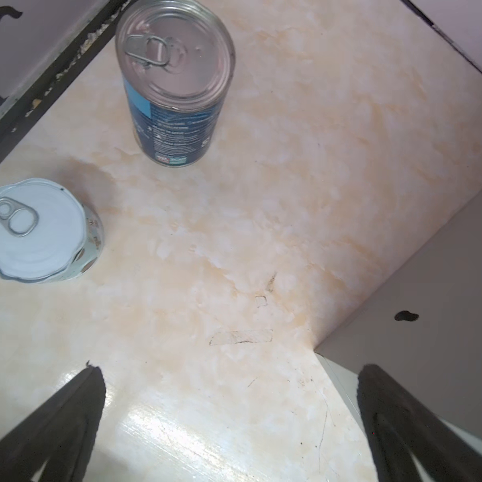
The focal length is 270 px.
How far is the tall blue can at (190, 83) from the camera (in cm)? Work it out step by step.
Real span ≈ 7.6 cm
Endpoints: (123, 83), (230, 83)
Apparent span = 230 − 123 = 107 px
Depth = focal length × real span / apparent span = 270 × 7.6 / 107 = 19.2 cm
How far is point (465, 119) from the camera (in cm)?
40.8
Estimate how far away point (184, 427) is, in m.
0.26
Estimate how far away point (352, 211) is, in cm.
33.9
